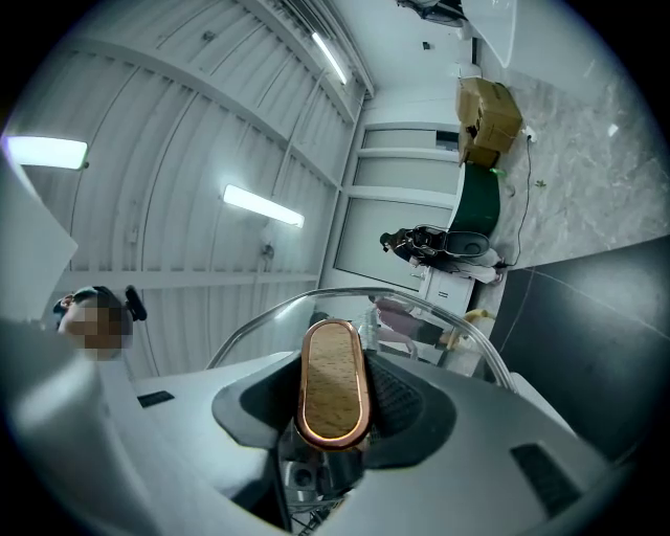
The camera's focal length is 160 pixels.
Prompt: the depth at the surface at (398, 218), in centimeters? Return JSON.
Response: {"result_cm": 278.8}

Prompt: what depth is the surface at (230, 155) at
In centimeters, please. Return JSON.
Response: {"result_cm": 133.3}

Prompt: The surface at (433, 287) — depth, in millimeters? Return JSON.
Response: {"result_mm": 1946}

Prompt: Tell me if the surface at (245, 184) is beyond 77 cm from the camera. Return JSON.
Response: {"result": true}

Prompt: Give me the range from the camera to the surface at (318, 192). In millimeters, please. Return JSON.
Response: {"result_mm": 2834}

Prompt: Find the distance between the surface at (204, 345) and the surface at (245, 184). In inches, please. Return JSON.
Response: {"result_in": 82.4}

